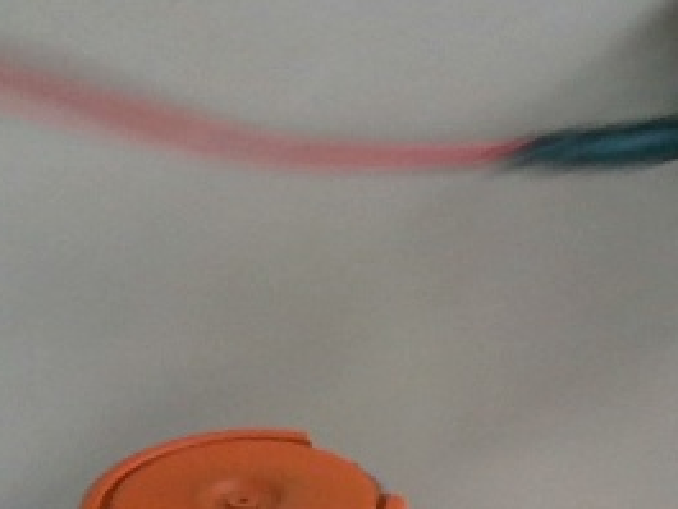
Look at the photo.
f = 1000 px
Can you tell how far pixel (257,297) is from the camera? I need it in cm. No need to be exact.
27 cm.
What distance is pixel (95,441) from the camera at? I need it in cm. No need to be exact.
28 cm.
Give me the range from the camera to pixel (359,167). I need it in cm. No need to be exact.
26 cm.
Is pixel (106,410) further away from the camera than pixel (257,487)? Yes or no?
Yes.
